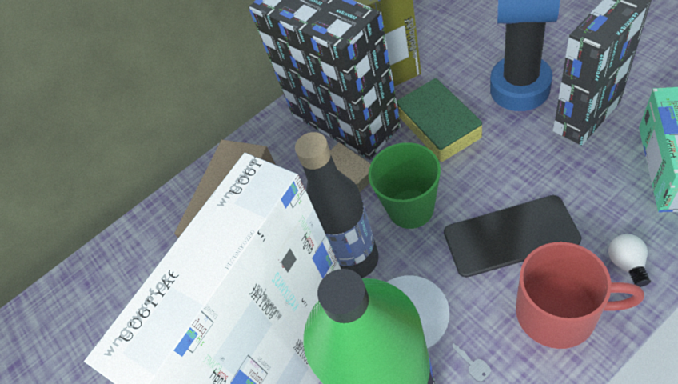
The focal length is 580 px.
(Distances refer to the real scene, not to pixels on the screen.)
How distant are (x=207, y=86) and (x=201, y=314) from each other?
0.67 meters

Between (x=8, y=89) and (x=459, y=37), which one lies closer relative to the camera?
(x=8, y=89)

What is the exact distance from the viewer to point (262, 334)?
48.6cm

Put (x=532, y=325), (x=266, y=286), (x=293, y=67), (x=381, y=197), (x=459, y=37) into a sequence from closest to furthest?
1. (x=266, y=286)
2. (x=532, y=325)
3. (x=381, y=197)
4. (x=293, y=67)
5. (x=459, y=37)

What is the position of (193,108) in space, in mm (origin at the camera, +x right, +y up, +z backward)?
(-253, 145, -1002)

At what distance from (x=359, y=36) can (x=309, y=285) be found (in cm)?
28.4

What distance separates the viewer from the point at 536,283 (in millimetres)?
651

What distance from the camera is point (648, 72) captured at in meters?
0.78

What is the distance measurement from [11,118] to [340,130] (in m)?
0.46

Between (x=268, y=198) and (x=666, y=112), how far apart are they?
48.8cm

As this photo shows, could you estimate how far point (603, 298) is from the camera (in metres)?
0.58

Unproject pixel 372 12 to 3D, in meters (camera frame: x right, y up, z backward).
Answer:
(0.038, 0.201, -0.649)

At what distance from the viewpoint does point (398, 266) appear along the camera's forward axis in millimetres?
700

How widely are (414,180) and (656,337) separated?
0.77 m

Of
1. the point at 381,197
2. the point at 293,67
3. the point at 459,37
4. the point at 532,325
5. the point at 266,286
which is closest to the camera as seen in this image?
the point at 266,286

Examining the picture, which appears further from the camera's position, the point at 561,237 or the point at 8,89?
the point at 8,89

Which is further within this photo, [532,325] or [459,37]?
[459,37]

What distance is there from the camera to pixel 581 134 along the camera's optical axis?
0.72m

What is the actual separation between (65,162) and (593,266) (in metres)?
0.76

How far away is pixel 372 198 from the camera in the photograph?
2.495 feet

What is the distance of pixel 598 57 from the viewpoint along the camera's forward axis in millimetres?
617

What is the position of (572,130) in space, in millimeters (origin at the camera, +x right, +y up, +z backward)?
(296, 77, -732)

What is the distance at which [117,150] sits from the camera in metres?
0.95
